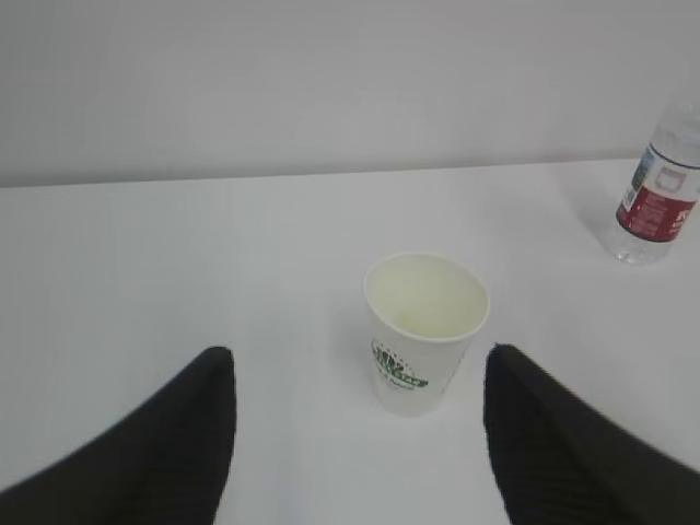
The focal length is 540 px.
Q: How far off is the spot at pixel 386,273 from whoever took this picture?
A: 16.3 inches
Q: The spot at pixel 462,290 is it farther from camera than the spot at pixel 163,361? (Y/N)
A: N
Q: Determine whether the spot at pixel 276,452 is positioned at a distance of less than 6.6 inches from the camera. (Y/N)
A: N
Q: Which is further into the scene, the spot at pixel 551,397 or the spot at pixel 271,63?
A: the spot at pixel 271,63
Q: If I'm looking through this camera, how far away is the spot at pixel 147,140?
A: 25.4 inches
Q: what's the real distance the spot at pixel 163,361 to the spot at pixel 147,140
A: 11.6 inches
